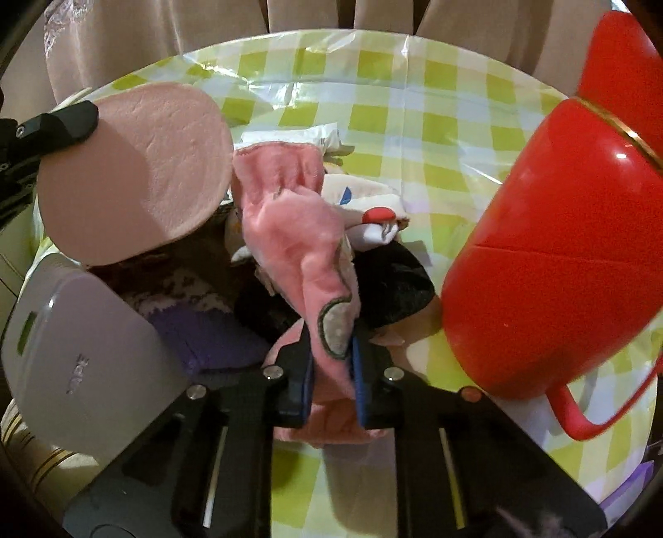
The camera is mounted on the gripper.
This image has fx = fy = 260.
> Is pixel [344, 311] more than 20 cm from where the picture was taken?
no
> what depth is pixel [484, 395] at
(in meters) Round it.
0.06
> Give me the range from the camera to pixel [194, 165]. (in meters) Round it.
0.10
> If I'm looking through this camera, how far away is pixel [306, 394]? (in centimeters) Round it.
7
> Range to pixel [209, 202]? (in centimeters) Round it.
10
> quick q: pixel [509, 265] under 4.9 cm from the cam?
no
